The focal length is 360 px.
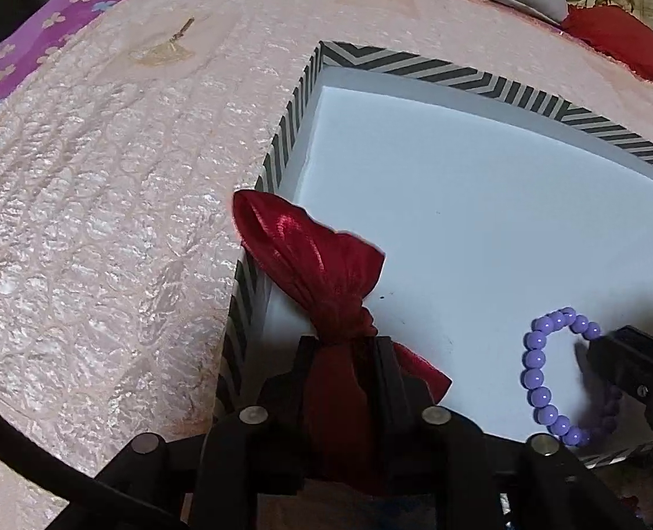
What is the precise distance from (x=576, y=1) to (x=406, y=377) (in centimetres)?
106.9

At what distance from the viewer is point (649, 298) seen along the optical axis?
16.1 cm

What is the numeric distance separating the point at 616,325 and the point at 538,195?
94 mm

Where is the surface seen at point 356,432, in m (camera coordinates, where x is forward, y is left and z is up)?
(0.090, -0.008, -0.046)

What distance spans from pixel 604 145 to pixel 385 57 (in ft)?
0.626

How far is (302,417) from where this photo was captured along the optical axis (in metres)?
0.082

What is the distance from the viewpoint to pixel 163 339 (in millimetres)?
138

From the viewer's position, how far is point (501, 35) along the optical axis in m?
0.333

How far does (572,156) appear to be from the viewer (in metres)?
0.214

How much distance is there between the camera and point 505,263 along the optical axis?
165 mm

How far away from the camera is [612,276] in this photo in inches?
6.55

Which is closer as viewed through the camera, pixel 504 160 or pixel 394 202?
pixel 394 202

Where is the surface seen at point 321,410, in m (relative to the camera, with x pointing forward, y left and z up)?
(0.094, 0.002, -0.041)

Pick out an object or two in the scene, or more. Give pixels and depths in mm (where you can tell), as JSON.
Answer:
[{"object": "red satin pouch", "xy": [311, 262], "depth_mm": 118}, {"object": "purple bead bracelet", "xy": [531, 359]}]

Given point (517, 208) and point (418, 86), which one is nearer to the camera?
point (517, 208)

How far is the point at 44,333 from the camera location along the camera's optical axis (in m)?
0.131

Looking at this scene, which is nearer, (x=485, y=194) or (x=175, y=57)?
(x=485, y=194)

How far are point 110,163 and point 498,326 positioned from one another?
0.769 ft
